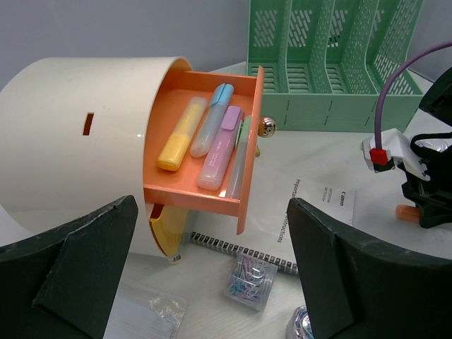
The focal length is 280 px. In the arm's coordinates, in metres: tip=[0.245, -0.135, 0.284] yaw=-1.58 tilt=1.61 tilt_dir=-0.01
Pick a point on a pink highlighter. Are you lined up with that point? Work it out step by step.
Pink highlighter: at (209, 179)
Spot straight below the gripper: (221, 326)
Offset right in the picture: about -0.008 m
Offset up in the picture: about 0.084 m
Picture right, in the arm's axes = (cos(yaw), sin(yaw)) = (cos(-1.58), sin(-1.58)) = (-0.009, -1.000)
Picture up, in the arm's axes = (-sin(yaw), cos(yaw)) = (1.000, -0.009)
Move = offset right * picture right + offset up * picture up = -0.008 * (-0.009, -1.000) + 0.084 * (1.000, -0.009) = (0.084, 0.007) m
New position = tip + move = (0.245, -0.135) + (0.084, 0.007) = (0.329, -0.128) m
Length of the move = sqrt(0.084^2 + 0.007^2) = 0.084 m
Lined up (within 0.02 m)? 0.084 >= 0.02, so no
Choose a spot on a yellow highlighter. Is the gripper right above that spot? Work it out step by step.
Yellow highlighter: at (170, 159)
Spot straight below the gripper: (221, 326)
Offset right in the picture: about -0.047 m
Offset up in the picture: about 0.105 m
Picture right, in the arm's axes = (cos(yaw), sin(yaw)) = (cos(-1.58), sin(-1.58)) = (-0.009, -1.000)
Picture up, in the arm's axes = (-sin(yaw), cos(yaw)) = (1.000, -0.009)
Move = offset right * picture right + offset up * picture up = -0.047 * (-0.009, -1.000) + 0.105 * (1.000, -0.009) = (0.105, 0.046) m
New position = tip + move = (0.245, -0.135) + (0.105, 0.046) = (0.350, -0.089) m
Length of the move = sqrt(0.105^2 + 0.046^2) = 0.115 m
Lined up (within 0.02 m)? 0.115 >= 0.02, so no
